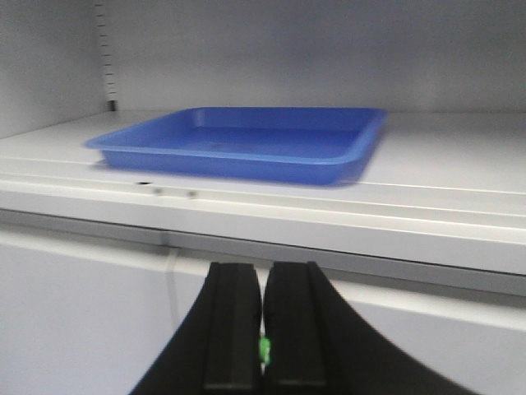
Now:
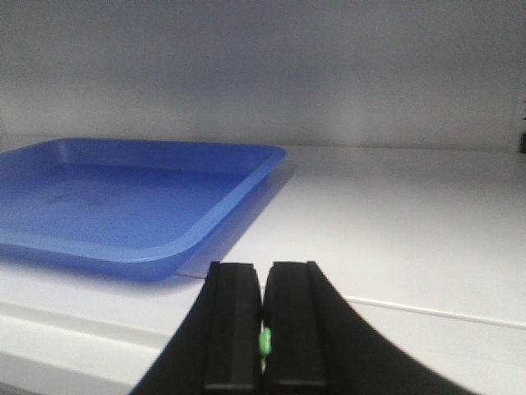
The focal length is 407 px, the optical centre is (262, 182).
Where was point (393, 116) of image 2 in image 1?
[465, 87]
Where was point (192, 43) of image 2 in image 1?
[292, 30]
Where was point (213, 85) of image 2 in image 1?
[308, 65]
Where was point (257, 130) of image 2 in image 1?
[345, 101]
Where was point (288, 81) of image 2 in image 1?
[375, 59]
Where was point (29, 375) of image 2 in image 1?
[273, 227]
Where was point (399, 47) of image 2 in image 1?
[472, 29]
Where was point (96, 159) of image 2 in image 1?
[224, 123]
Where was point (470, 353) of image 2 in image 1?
out of view
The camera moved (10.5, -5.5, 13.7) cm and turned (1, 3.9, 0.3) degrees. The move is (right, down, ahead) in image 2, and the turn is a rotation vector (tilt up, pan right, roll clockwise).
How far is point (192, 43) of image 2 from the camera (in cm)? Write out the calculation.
Match in image 1: (292, 30)
Lens distortion: small
Corrected for the turn = (292, 30) rotated by (-1, -3.9, -0.3) degrees = (263, 38)
Parallax in x = 263 − 192 = 71 px
Pixels from centre = 263 − 262 = 1 px
Depth = (focal length × move right − pixels from centre × move ahead) ÷ parallax = (407 × 10.5 − 1 × 13.7) ÷ 71 = (4273.5 − 13.7) ÷ 71 = 4259.8 ÷ 71 = 60.0 cm
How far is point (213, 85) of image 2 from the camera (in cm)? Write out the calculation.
Match in image 1: (308, 65)
Lens distortion: small
Corrected for the turn = (308, 65) rotated by (-1, -3.9, -0.3) degrees = (279, 73)
Parallax in x = 279 − 213 = 66 px
Pixels from centre = 279 − 262 = 17 px
Depth = (focal length × move right − pixels from centre × move ahead) ÷ parallax = (407 × 10.5 − 17 × 13.7) ÷ 66 = (4273.5 − 232.9) ÷ 66 = 4040.6 ÷ 66 = 61.2 cm
